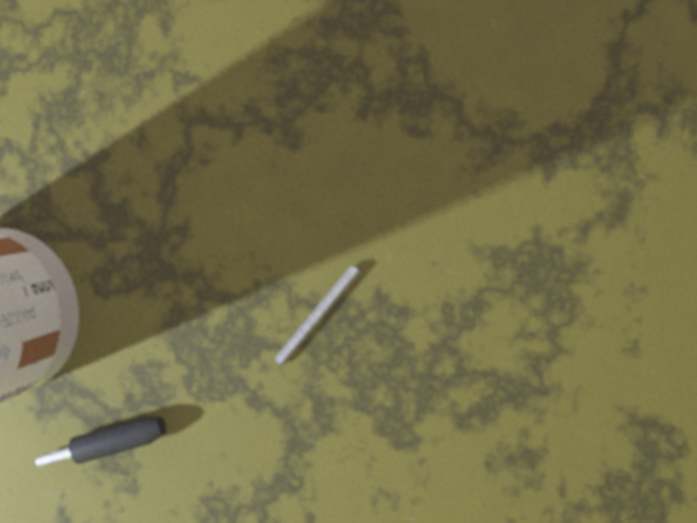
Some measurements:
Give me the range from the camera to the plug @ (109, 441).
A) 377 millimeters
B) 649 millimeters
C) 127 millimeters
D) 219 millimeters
A) 377 millimeters
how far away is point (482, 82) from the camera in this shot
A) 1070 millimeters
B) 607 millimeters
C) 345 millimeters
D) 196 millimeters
C) 345 millimeters
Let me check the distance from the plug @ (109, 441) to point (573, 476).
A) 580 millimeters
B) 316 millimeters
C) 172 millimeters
C) 172 millimeters
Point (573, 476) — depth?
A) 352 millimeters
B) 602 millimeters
A) 352 millimeters
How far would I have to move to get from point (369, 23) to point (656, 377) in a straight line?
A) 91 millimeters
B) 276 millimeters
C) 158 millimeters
C) 158 millimeters
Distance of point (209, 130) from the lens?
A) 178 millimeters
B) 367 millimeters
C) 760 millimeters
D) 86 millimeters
B) 367 millimeters
